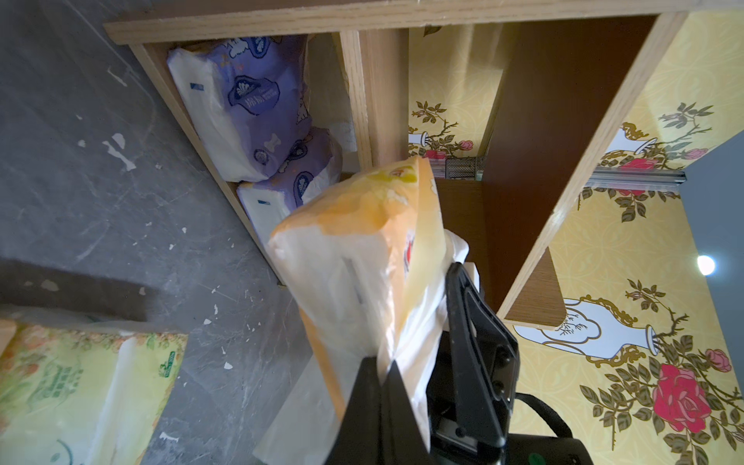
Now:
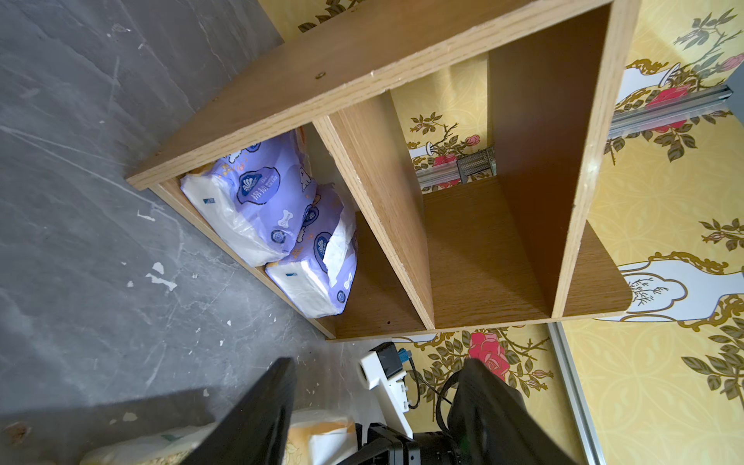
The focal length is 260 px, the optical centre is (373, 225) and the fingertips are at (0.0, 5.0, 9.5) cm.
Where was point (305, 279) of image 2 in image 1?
[277, 212]
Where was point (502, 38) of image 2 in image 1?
[552, 12]
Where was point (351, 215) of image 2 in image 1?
[339, 166]
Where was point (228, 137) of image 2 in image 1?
[241, 15]
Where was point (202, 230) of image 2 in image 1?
[178, 119]
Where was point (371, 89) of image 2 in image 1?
[412, 17]
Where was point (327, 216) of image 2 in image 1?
[314, 158]
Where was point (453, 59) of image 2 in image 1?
[502, 16]
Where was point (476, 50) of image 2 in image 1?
[525, 15]
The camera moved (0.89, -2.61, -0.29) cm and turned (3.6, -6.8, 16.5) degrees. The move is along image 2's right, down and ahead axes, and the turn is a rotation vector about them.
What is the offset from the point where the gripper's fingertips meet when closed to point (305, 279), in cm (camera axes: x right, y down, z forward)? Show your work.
Match in image 1: (277, 212)
Lens distortion: small, but non-square pixels can throw off triangulation
Depth ≈ 28.0 cm
Right of the camera ≈ -7.3 cm
Down from the camera ≈ 5.4 cm
From the fingertips = (right, down, depth) − fingertips = (-7.3, 5.4, 28.0) − (0.0, 5.0, 9.5) = (-7.3, 0.4, 18.5) cm
Would the fingertips close on that exact spot? no
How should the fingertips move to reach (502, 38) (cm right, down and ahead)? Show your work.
Match in image 1: (552, 12)
Lens distortion: small
Corrected for the turn = (552, 12) rotated by (-3.6, 6.8, -16.5) degrees = (519, -23)
Disparity in y = -23 − 38 = -61 px
Pixels from centre = -23 − 225 = -248 px
Depth = (focal length × move down − pixels from centre × move ahead) / disparity = (260 × (-2.61) − (-248) × (-0.29)) / (-61) = (-678.6 − 71.92) / (-61) = -750.52 / (-61) = 12.3 cm
Right of the camera ≈ 6.1 cm
Down from the camera ≈ -8.3 cm
From the fingertips = (right, down, depth) − fingertips = (6.1, -8.3, 12.3) − (0.0, 5.0, 9.5) = (6.1, -13.3, 2.8) cm
Would the fingertips close on that exact spot? no
